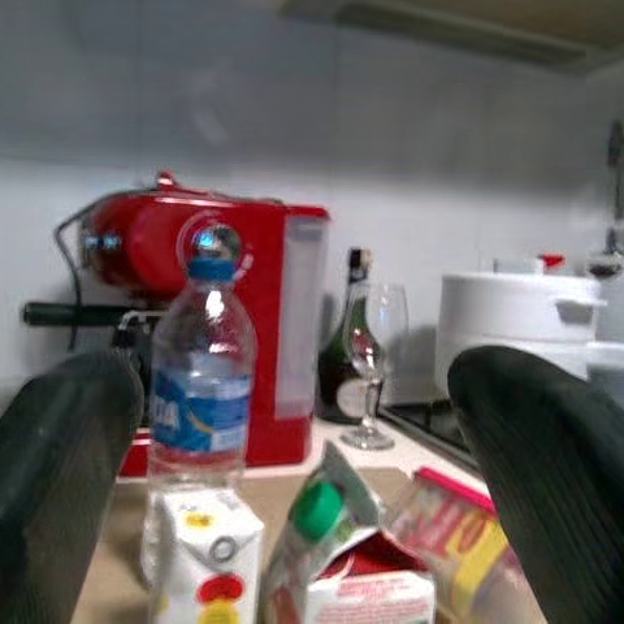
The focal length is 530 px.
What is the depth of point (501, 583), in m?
0.27
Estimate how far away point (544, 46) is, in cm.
84.1
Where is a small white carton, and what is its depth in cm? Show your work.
Location: (202, 547)
Edge pixels: (159, 553), (259, 561)
Apparent size = √((259 - 159)² + (561 - 553)²) = 100 px
Actual size ≈ 4.3 cm
Distance = focal length × actual size / apparent size = 530 × 4.3 / 100 = 22.8 cm
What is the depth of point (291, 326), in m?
0.54
